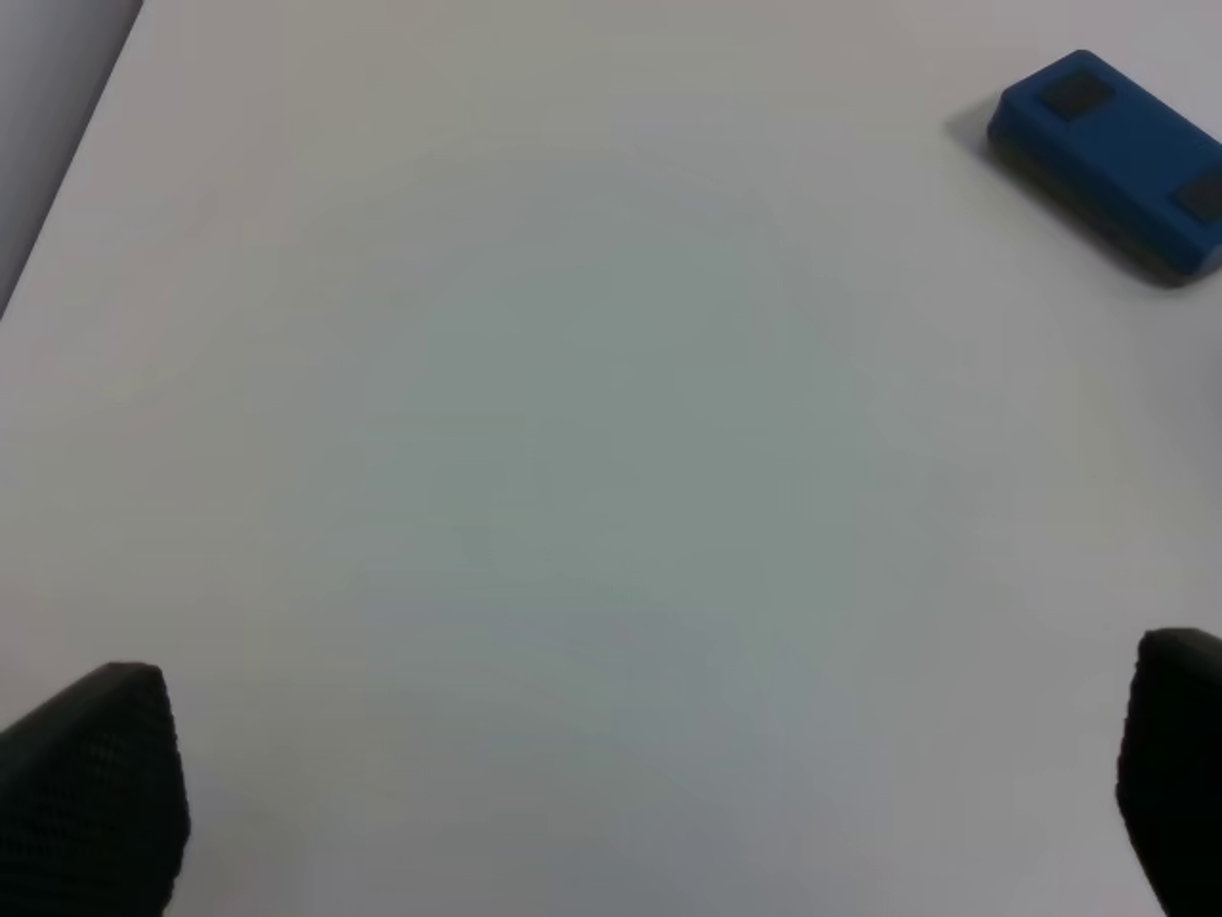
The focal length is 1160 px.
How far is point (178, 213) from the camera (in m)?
0.49
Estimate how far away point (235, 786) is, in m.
0.36
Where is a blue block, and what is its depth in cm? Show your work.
Pixel: (1079, 125)
Edges: (1085, 213), (1166, 107)
Span in pixels = √((1166 - 1085)² + (213 - 107)²) = 133 px
Actual span ≈ 6.0 cm
Depth = focal length · actual span / span in pixels = 1160 · 6.0 / 133 = 52.3 cm
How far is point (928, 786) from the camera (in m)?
0.36
